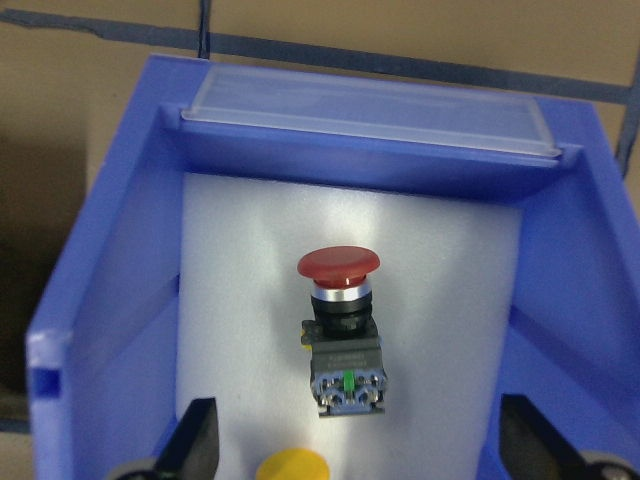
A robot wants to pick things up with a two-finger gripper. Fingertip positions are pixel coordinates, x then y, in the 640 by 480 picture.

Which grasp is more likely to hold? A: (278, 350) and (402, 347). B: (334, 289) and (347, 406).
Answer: A

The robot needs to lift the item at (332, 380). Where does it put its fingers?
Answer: [[280, 328], [394, 320]]

